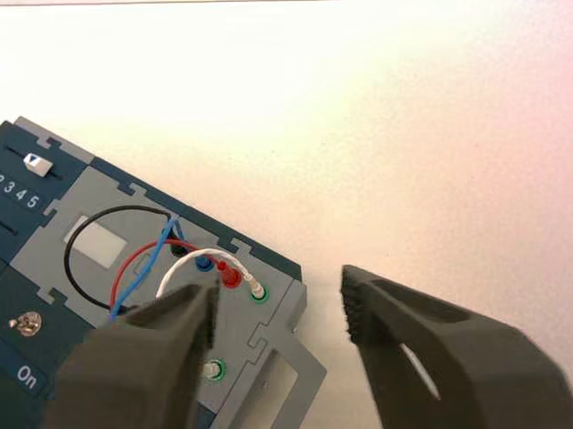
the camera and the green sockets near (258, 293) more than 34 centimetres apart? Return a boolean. false
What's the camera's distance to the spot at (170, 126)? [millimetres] 432 millimetres
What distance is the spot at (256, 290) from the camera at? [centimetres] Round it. 26 centimetres
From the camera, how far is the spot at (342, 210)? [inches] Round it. 15 inches
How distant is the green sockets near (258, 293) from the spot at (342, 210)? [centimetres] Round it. 15 centimetres
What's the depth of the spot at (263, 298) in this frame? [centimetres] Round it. 27 centimetres
